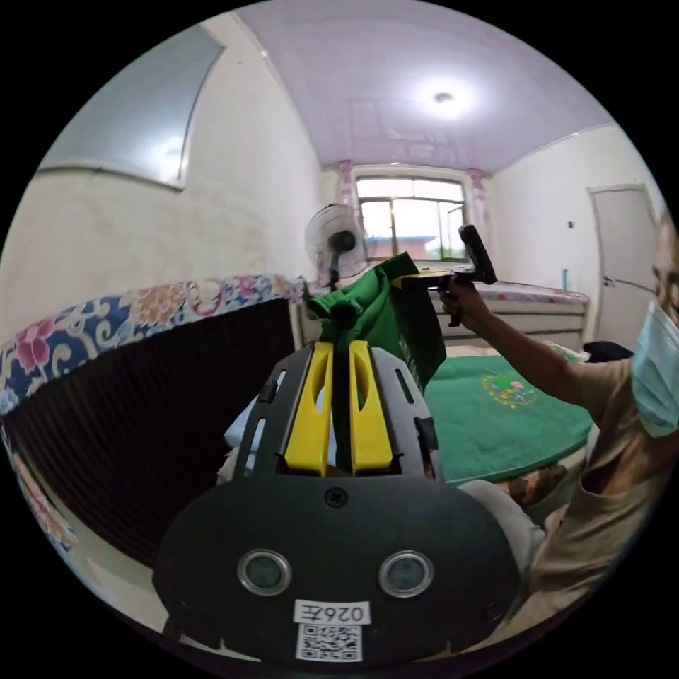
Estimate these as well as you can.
Camera distance of point x=439, y=216? No need to be exact. Use a full sentence. Point x=439, y=216 has a depth from the camera of 3.2 meters.
Depth to point x=459, y=210, please. No need to be exact. Use a full sentence. Point x=459, y=210 has a depth from the camera of 3.0 meters.
How far does point x=492, y=192 lie from the point of view of this shot? No need to be exact. Use a full sentence. From where the picture was taken, point x=492, y=192 is about 2.6 meters away.
Which is at less depth: point x=281, y=445 or point x=392, y=230? Use a full sentence. From the camera's viewpoint, the closer of point x=281, y=445 and point x=392, y=230 is point x=281, y=445.
At what distance from the camera does point x=395, y=235 appear? No need to be exact. Use a full sentence. The scene depth at point x=395, y=235 is 3.4 meters.
